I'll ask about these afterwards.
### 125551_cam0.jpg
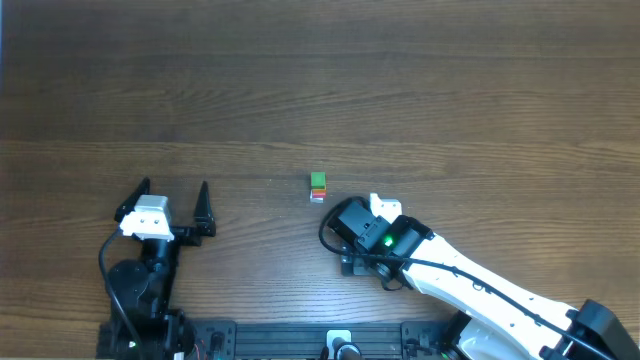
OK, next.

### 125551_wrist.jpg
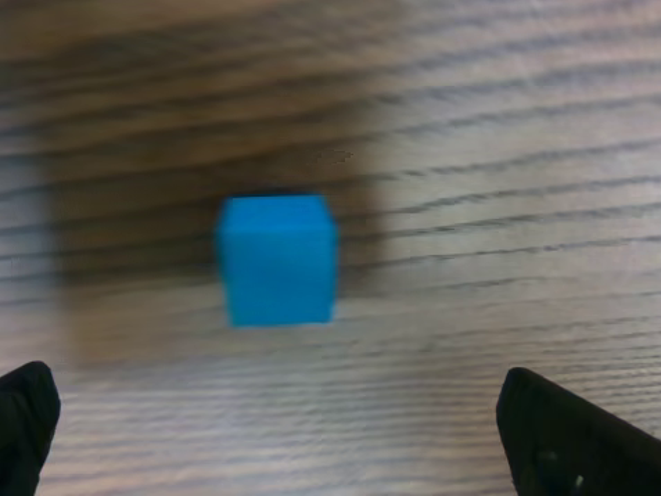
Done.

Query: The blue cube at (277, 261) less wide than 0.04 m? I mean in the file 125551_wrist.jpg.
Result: yes
